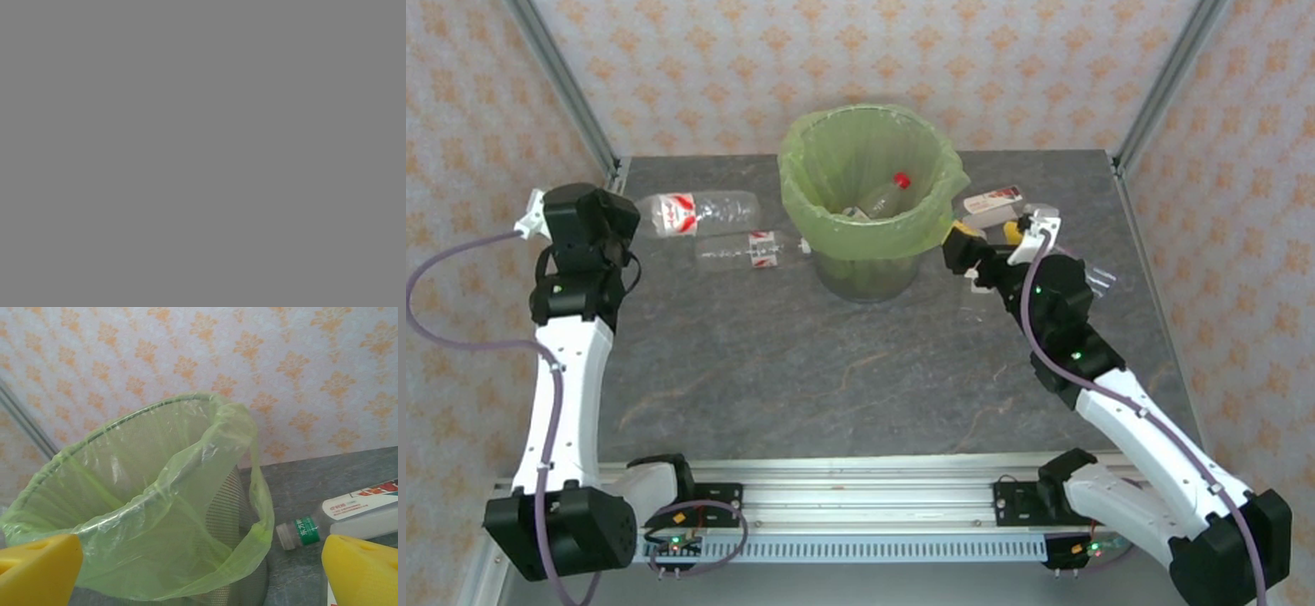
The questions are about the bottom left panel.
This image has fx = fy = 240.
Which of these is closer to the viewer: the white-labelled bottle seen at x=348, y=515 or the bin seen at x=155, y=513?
bin

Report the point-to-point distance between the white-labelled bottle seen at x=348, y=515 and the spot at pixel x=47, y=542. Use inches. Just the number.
14.7

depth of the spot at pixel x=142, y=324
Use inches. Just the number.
19.8

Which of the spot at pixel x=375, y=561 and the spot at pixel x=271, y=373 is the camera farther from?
spot at pixel x=271, y=373

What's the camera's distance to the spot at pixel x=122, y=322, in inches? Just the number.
20.1

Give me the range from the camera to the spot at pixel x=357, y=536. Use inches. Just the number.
14.0

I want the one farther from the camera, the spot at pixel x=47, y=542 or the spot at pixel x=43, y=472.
spot at pixel x=43, y=472

